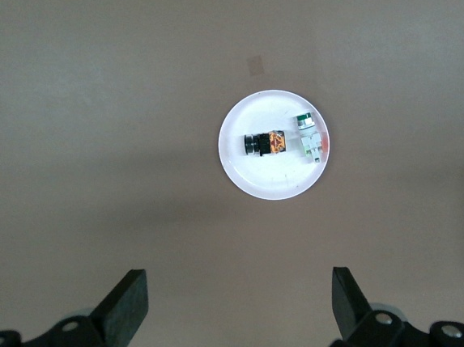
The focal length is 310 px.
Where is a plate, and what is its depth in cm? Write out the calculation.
Position in the image: (243, 179)
Edges: (218, 145), (329, 145)
Apparent size = 329 - 218 = 111 px
Physical size: about 18.6 cm
Depth = focal length * physical size / apparent size = 310 * 18.6 / 111 = 51.9 cm
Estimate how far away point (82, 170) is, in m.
0.56
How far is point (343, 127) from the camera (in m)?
0.53
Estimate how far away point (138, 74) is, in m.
0.53
